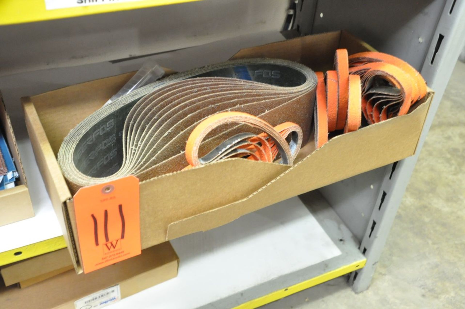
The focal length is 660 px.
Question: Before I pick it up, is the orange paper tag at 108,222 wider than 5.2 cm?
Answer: yes

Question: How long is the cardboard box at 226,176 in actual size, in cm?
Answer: 61.0

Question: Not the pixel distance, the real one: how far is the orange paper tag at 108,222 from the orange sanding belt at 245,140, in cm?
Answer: 28.1

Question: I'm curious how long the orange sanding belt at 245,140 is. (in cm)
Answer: 18.6

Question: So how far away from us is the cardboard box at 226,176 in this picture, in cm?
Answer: 99.0

